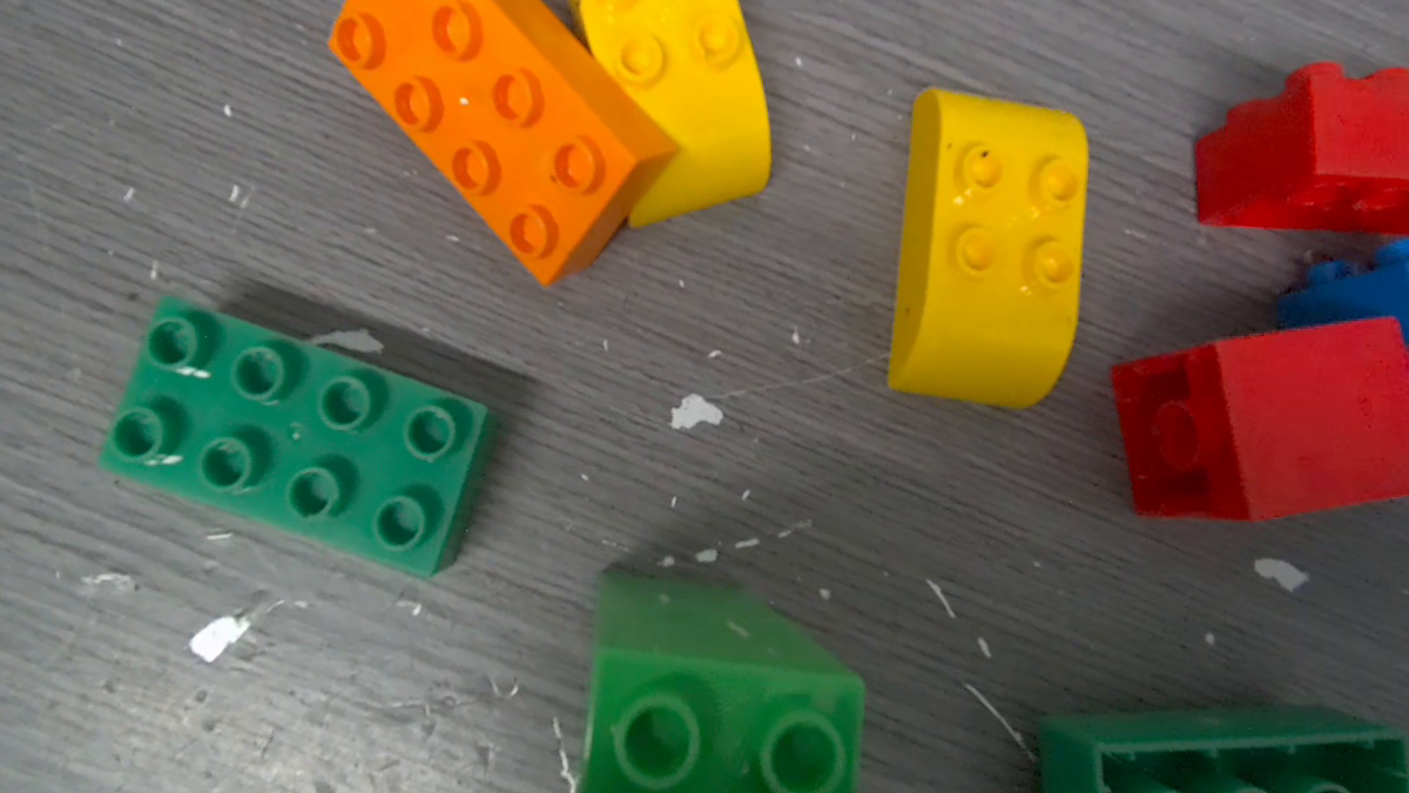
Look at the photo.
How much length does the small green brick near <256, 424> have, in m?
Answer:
That's around 0.064 m.
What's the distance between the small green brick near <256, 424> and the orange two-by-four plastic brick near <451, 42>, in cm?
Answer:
7.4 cm
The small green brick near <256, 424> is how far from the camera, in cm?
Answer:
It's roughly 14.4 cm from the lens.
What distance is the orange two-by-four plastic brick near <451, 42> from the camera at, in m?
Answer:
It's about 0.144 m away.
